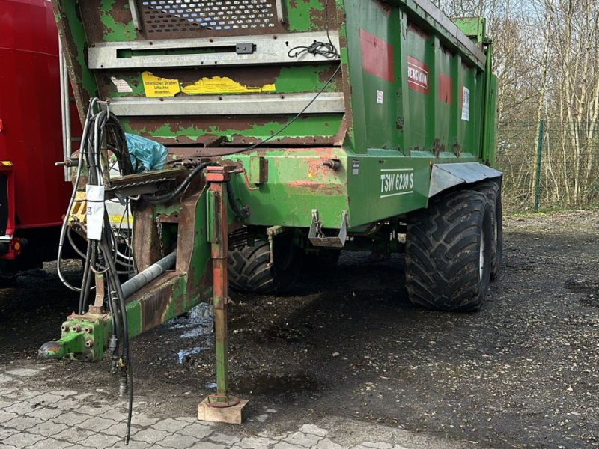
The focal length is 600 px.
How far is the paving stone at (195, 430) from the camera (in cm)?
303.5
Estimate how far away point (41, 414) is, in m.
3.27
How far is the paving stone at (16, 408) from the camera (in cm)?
333.4
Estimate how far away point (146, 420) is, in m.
3.16
